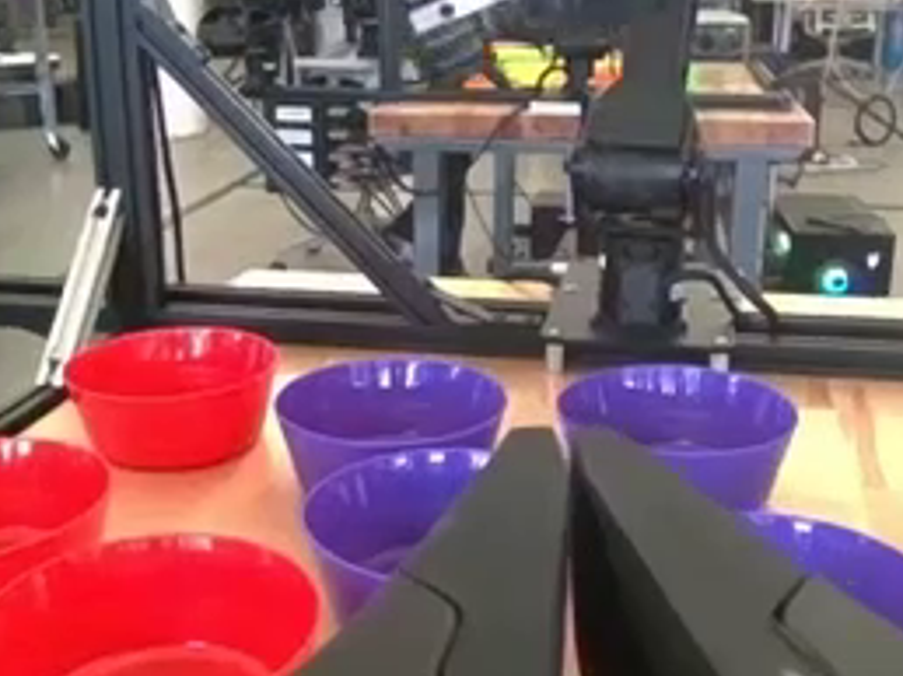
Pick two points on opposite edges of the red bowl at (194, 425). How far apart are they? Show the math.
Physical size ≈ 12.2 cm
Edges: (71, 397), (267, 397)
Apparent size = 267 - 71 = 196 px
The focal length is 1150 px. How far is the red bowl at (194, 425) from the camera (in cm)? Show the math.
Depth = focal length × physical size / apparent size = 1150 × 12.2 / 196 = 71.6 cm
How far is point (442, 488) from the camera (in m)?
0.62
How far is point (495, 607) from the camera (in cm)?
7.1
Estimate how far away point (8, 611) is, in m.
0.48
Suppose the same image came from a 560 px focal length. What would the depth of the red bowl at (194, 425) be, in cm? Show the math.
Depth = focal length × physical size / apparent size = 560 × 12.2 / 196 = 34.9 cm
